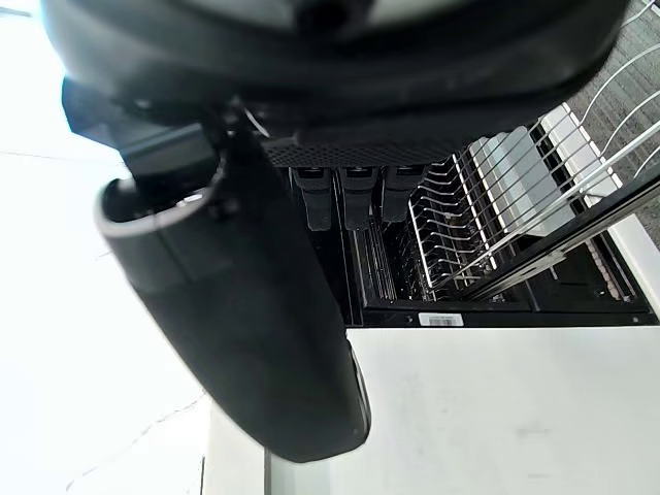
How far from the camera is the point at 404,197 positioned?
0.485ft

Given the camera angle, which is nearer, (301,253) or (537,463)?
(301,253)

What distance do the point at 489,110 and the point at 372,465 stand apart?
0.296m

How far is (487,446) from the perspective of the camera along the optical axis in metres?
0.310

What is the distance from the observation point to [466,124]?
0.058 metres

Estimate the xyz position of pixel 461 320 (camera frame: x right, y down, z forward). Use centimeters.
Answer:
(15.6, 8.4, 38.6)

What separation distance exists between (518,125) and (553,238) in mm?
322

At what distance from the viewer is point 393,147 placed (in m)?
0.085

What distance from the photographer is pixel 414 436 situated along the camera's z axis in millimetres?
292

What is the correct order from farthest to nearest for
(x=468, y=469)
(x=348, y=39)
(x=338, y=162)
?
(x=468, y=469)
(x=338, y=162)
(x=348, y=39)

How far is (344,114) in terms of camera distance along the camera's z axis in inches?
2.15

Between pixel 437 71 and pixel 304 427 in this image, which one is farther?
pixel 304 427

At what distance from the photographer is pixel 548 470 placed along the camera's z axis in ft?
1.035

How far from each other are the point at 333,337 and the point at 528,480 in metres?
0.367

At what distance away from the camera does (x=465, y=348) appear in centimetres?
36.4

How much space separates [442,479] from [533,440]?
123 mm

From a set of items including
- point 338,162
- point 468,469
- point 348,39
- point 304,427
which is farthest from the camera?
point 468,469

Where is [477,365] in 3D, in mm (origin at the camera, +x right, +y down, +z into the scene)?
(162, 129, 356)

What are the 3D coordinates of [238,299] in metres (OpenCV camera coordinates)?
(-0.016, 0.008, 0.052)

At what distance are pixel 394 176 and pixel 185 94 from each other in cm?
10.0

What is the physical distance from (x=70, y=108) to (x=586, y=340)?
0.561 metres

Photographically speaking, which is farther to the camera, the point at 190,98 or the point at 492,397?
the point at 492,397

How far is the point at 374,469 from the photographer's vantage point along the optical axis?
26.5 cm
